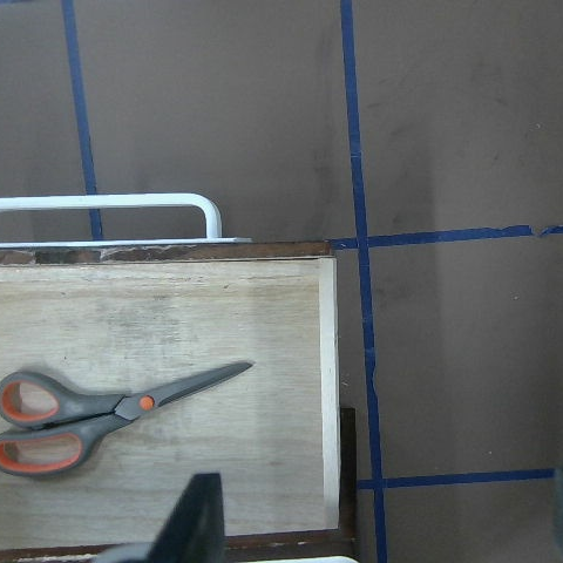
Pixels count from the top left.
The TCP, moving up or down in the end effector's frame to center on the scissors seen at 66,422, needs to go 66 mm down.
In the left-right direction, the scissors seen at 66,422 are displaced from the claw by 215 mm left.
